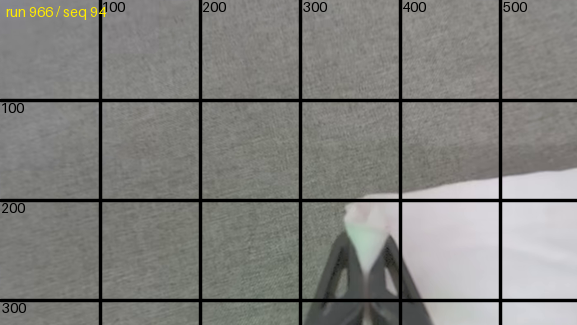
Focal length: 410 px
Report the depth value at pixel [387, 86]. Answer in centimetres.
16.5 cm
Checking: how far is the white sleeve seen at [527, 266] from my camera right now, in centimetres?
12.9 cm
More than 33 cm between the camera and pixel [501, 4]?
no
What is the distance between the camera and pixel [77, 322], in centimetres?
18.3 cm
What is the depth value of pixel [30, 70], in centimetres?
20.7 cm
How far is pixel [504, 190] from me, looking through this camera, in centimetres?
13.5 cm
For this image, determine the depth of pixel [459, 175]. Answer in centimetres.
15.1 cm
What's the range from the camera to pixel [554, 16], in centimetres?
15.3 cm
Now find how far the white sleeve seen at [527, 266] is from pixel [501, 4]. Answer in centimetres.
10.9 cm
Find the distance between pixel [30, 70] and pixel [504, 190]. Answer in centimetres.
21.2 cm
